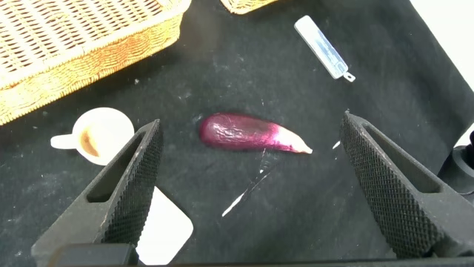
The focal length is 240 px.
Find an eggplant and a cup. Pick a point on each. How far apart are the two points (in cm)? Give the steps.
Eggplant: at (235, 132), depth ≈ 29.4 cm
Cup: at (102, 129), depth ≈ 25.3 cm
Difference in the image plane ≈ 14.2 cm
Depth difference = 29.4 - 25.3 = 4.1 cm
Total distance = √(difference in the image plane² + depth difference²) = √(14.2² + 4.1²) = 14.8 cm
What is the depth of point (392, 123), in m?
0.46
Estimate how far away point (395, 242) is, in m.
0.09
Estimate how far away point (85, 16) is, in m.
0.29
